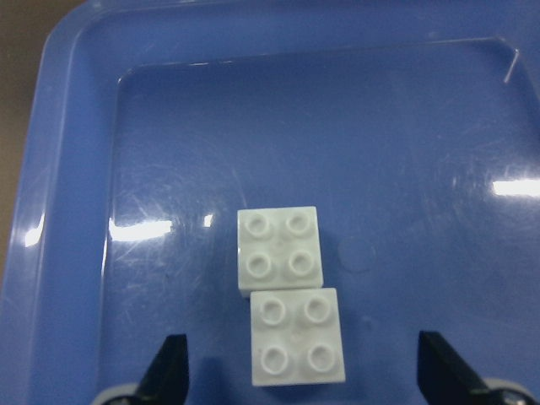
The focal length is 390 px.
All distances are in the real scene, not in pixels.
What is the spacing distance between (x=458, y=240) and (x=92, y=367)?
0.160 meters

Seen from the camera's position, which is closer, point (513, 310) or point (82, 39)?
point (513, 310)

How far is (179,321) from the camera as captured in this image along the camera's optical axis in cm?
16.0

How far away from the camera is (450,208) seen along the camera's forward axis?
0.177m

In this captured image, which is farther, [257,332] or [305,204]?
[305,204]

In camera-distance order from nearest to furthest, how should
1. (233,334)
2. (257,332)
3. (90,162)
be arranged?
(257,332)
(233,334)
(90,162)

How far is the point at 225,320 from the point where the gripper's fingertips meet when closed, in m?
0.032

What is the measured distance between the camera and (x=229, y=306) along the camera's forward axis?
0.163 metres

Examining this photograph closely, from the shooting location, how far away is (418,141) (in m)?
0.192

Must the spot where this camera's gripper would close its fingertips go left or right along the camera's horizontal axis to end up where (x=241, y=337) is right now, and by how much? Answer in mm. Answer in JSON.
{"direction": "left", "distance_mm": 24}

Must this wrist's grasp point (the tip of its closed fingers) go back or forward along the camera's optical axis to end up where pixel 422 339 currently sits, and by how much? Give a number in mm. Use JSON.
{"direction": "back", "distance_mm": 18}

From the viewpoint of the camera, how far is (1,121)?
0.664 ft

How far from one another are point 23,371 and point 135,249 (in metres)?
0.061

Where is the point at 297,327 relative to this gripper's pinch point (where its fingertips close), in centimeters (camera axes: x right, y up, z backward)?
(-0.3, 1.4, 2.2)

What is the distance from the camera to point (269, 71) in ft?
0.689

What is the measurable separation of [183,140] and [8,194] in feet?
0.282

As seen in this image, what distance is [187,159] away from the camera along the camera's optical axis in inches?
7.48

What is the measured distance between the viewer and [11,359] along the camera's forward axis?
0.128m

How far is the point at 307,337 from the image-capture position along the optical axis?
0.448ft

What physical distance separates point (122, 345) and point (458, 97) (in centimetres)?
19.6

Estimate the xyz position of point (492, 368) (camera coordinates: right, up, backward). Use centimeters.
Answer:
(8.5, -6.4, -15.1)

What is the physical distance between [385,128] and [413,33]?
0.200ft

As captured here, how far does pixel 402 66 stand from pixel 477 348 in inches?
5.61

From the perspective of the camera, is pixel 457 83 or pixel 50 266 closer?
pixel 50 266

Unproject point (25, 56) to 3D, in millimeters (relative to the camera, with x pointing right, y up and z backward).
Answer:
(-138, 82, -219)

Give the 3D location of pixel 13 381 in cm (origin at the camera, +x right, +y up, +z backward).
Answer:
(-8.3, -5.8, -12.6)

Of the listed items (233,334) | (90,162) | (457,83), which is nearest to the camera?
(233,334)
